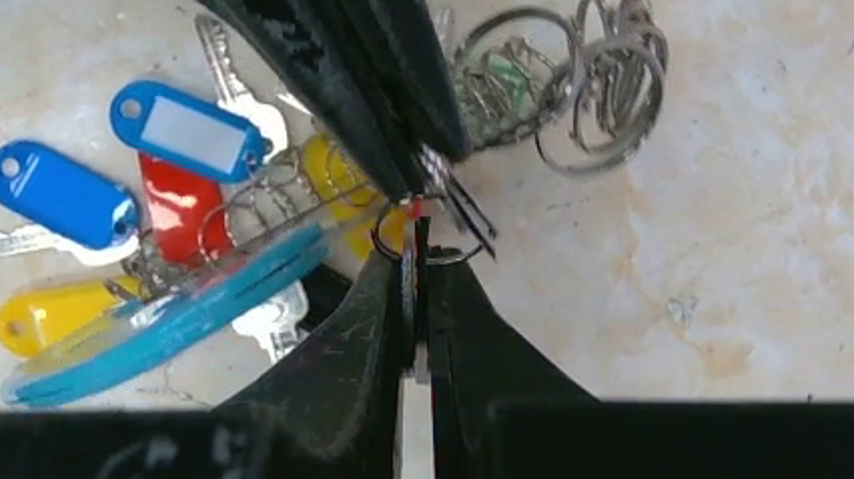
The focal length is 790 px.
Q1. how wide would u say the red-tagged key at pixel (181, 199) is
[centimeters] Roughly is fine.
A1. 2

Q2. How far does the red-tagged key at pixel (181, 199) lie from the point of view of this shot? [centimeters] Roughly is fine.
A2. 25

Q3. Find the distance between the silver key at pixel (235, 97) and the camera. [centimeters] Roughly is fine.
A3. 25

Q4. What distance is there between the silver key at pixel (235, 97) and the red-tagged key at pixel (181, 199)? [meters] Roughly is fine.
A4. 0.04

